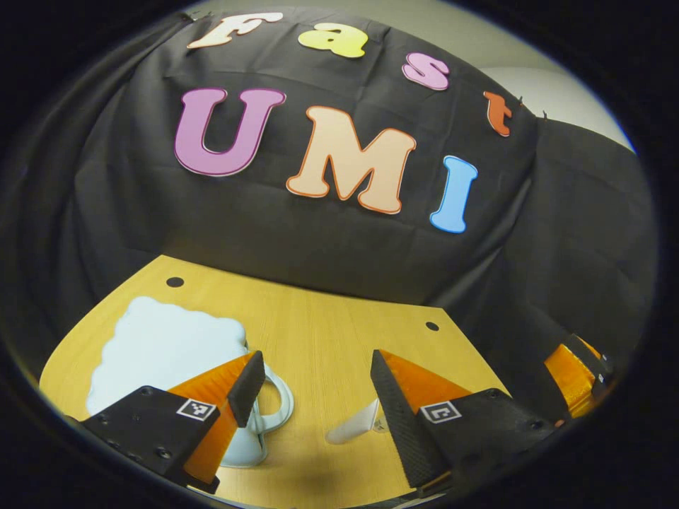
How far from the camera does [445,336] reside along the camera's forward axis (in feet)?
2.148

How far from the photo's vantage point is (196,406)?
0.059 meters

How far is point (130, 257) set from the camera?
554 mm

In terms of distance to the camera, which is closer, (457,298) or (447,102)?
(447,102)

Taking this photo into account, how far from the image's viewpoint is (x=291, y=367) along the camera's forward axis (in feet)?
1.303

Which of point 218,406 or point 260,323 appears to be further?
point 260,323

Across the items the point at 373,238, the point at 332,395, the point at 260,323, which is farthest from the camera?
the point at 373,238

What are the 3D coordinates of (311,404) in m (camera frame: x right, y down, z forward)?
(-0.045, 0.307, 0.324)

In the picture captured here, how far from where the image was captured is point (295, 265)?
0.660 meters

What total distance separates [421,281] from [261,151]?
67.9cm

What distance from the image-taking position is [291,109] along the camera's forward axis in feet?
1.561

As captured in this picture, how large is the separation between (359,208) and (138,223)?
720 mm

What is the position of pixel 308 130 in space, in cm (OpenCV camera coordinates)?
(-7.4, -37.2, 51.0)

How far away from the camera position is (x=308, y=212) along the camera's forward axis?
0.600m

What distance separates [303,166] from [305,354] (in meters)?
0.518

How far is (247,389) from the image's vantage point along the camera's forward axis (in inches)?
3.84

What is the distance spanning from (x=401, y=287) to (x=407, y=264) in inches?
3.70

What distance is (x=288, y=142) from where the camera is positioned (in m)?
0.513

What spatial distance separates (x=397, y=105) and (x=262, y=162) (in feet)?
1.446

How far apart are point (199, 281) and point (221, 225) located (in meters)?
0.197

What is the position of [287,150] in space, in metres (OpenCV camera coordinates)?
(-0.130, -0.309, 0.521)

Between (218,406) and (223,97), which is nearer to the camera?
(218,406)

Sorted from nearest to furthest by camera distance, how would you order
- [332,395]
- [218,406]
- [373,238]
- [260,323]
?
1. [218,406]
2. [332,395]
3. [260,323]
4. [373,238]
